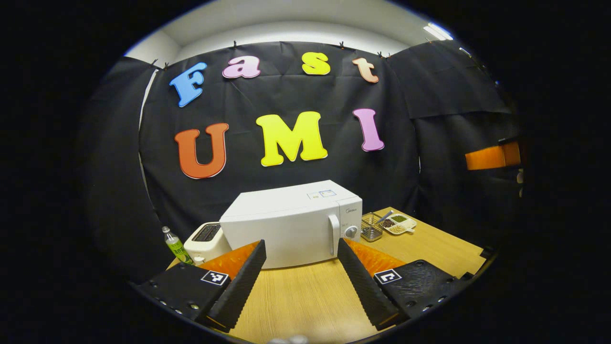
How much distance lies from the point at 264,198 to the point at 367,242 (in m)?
0.424

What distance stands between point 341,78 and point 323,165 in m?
0.651

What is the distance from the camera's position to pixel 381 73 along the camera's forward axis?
0.764 metres

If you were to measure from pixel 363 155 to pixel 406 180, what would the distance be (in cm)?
41.2

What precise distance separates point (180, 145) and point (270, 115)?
1.639 feet

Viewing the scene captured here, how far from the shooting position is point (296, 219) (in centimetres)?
36.4

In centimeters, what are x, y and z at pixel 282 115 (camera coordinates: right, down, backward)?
(-10.6, -34.0, -72.3)

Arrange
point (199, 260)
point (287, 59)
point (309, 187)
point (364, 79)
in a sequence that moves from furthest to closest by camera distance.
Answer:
point (364, 79) > point (287, 59) > point (309, 187) > point (199, 260)

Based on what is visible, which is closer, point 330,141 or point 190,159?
point 190,159

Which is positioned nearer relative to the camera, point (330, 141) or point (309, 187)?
point (309, 187)

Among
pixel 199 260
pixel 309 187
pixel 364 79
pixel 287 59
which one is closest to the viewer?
pixel 199 260

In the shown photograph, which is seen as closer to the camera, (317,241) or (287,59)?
(317,241)

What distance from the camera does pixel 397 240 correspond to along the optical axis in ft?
1.471

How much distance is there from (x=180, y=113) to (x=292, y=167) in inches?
28.11

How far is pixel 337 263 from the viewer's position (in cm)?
40.5

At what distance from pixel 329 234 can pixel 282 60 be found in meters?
1.042

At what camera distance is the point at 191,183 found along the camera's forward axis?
0.601m

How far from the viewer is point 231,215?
351mm

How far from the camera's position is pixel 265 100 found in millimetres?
692

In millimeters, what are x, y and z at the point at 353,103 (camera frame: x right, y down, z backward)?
(305, -482, -788)

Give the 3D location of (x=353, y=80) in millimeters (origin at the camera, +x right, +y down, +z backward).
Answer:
(328, -686, -768)

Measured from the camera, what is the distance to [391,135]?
83.2 centimetres

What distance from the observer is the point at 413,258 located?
31.6 centimetres
